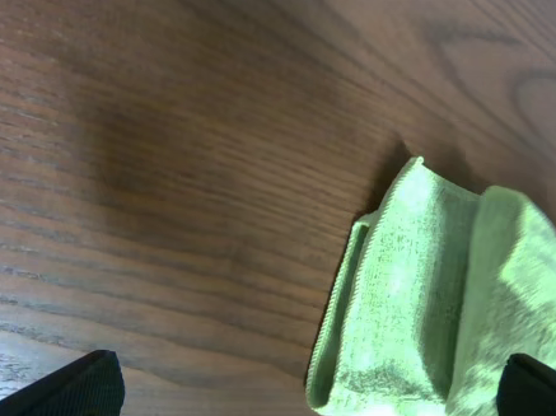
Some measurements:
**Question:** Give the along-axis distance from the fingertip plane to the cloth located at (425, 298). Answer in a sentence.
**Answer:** The forward offset of the cloth located at (425, 298) from the gripper's fingertips along the approach axis is 168 mm.

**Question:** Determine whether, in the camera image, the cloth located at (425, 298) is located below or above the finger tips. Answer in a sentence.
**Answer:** In the camera image, the cloth located at (425, 298) is above the finger tips.

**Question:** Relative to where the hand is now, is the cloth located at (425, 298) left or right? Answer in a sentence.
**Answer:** From the hand's current position, the cloth located at (425, 298) is to the right.

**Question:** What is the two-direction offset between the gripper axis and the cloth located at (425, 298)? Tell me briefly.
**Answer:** It's 84 mm right and 101 mm down.

